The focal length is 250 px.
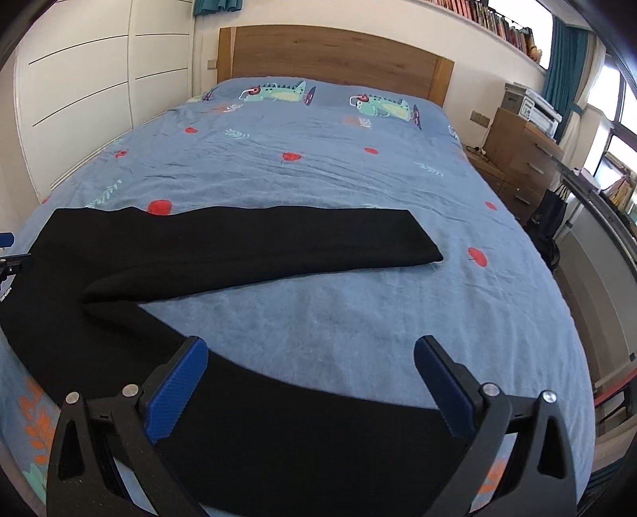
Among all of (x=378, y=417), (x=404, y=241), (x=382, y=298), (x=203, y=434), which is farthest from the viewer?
(x=404, y=241)

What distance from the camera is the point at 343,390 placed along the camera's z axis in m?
0.194

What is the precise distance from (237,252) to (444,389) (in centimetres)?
25.6

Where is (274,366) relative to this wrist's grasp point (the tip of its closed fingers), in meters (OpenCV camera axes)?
(-0.033, 0.052, 0.073)

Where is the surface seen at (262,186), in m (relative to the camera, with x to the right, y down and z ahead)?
(-0.080, -0.135, 0.394)

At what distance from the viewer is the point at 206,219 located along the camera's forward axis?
319mm

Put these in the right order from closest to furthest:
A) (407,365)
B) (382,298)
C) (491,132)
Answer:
(407,365), (382,298), (491,132)

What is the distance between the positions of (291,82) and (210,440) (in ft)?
4.710

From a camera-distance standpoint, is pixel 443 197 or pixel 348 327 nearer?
pixel 348 327

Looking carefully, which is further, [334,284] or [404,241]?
[404,241]

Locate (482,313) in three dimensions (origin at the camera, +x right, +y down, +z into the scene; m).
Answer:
(0.233, 0.065, 0.268)

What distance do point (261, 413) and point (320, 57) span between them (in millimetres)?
1748

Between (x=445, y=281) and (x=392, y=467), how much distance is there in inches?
9.66

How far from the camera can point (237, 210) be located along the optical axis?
341 mm

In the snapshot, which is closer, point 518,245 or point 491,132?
point 518,245

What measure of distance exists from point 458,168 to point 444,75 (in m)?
1.049

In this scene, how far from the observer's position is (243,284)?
25.6 centimetres

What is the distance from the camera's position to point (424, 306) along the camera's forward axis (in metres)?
0.267

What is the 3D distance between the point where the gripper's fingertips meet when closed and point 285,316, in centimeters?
11.1

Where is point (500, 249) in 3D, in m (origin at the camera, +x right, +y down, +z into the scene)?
(0.379, -0.033, 0.380)

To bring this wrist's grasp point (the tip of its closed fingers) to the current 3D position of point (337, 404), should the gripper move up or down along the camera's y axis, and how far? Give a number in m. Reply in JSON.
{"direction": "down", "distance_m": 0.081}

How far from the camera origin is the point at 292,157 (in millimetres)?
493

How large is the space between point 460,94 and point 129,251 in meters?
1.945

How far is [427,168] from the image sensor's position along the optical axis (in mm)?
596

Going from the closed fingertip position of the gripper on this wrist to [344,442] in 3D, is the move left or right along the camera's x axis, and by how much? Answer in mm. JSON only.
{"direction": "right", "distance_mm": 26}

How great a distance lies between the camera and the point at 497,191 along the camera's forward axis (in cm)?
122.3

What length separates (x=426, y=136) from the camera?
0.908 metres
